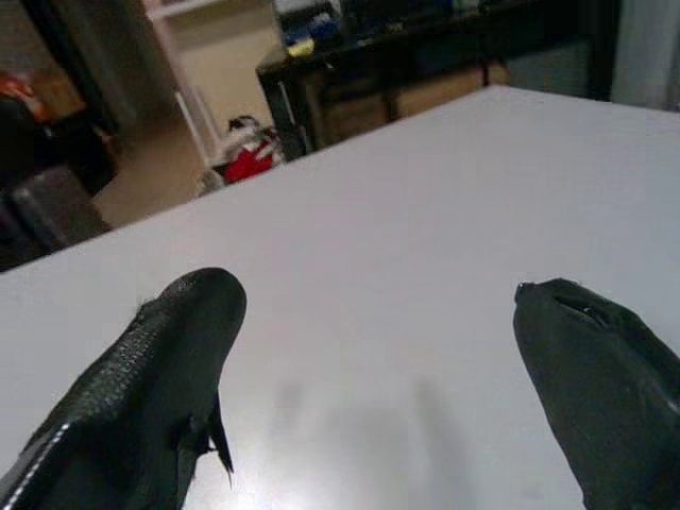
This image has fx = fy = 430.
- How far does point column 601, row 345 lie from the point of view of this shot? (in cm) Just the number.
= 7.2
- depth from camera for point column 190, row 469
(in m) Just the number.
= 0.074
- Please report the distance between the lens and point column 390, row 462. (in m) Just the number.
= 0.212
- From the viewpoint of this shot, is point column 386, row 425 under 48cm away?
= yes
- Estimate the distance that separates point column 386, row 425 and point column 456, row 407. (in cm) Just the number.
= 3.8
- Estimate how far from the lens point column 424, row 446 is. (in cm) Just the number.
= 21.4
